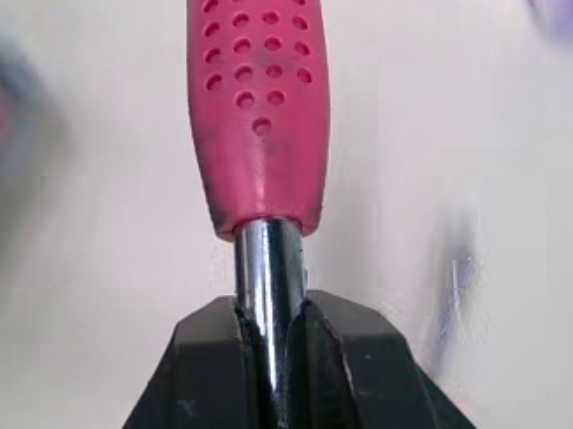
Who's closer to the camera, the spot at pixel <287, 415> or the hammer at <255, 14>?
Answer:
The spot at pixel <287, 415>
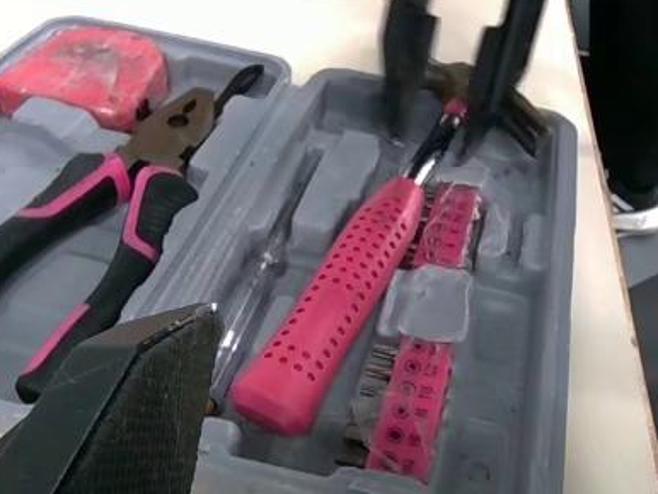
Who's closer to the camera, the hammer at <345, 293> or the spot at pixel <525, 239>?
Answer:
The hammer at <345, 293>
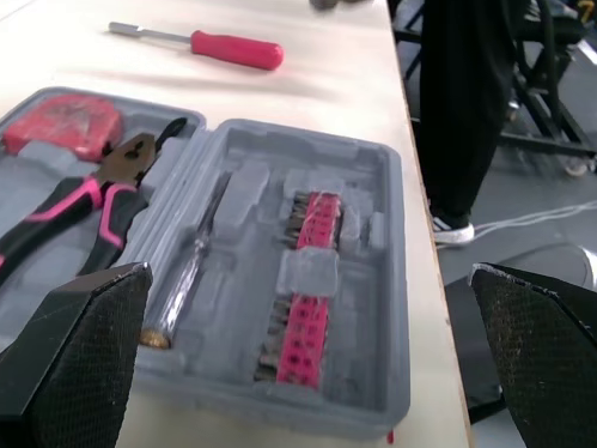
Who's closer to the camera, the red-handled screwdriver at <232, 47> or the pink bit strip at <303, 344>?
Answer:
The pink bit strip
